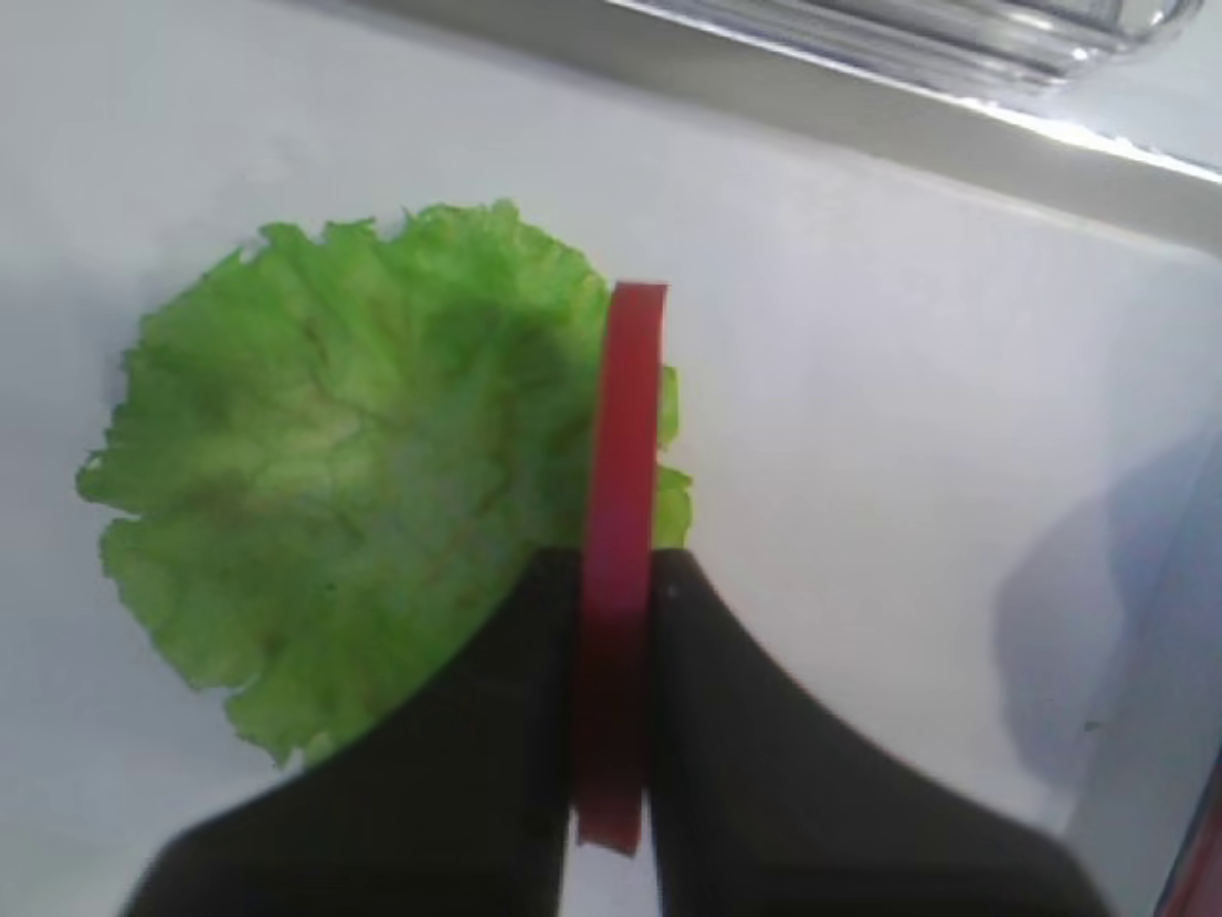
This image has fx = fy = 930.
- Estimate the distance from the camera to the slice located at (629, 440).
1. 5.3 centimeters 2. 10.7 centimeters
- 2.
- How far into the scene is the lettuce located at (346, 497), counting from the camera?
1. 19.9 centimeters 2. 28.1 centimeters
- 1.
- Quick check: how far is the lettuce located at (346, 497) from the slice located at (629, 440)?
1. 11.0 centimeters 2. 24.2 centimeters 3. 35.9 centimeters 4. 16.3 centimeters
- 1.
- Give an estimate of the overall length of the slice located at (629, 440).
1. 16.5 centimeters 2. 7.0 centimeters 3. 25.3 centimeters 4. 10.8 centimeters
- 2.
